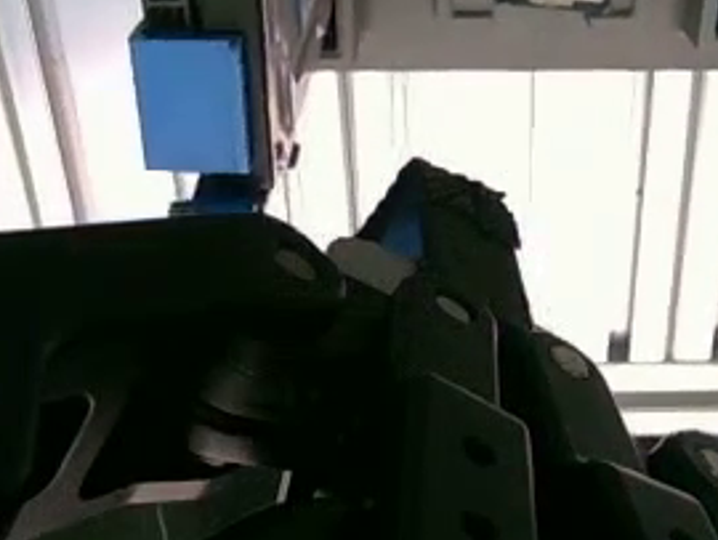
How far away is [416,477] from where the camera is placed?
0.281ft

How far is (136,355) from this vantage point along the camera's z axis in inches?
3.87

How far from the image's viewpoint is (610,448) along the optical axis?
0.375ft

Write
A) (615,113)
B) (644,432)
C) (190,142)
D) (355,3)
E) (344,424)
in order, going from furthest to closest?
(644,432) > (615,113) > (355,3) > (190,142) > (344,424)

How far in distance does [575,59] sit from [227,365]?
26.3cm

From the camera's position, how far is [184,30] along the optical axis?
0.634 feet

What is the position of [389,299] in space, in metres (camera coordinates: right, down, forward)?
(0.004, 0.003, 0.124)

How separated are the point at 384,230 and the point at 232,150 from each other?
53 millimetres

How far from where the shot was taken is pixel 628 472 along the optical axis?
103 millimetres

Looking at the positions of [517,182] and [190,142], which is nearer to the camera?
[190,142]

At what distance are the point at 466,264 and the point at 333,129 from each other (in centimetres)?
23.4

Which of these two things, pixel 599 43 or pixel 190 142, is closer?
pixel 190 142

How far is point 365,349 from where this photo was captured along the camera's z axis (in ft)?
0.38

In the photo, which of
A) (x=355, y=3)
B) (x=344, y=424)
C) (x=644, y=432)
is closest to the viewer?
(x=344, y=424)

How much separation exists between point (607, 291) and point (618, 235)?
0.02 m

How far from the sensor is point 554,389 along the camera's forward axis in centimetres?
12.0

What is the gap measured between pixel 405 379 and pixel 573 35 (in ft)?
0.85

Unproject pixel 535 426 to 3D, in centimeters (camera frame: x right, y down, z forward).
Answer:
(2.0, 1.8, 11.7)

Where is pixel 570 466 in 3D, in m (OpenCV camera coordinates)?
(0.022, 0.020, 0.107)

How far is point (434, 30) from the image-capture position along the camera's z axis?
0.34m

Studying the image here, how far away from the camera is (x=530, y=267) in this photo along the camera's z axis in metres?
0.40
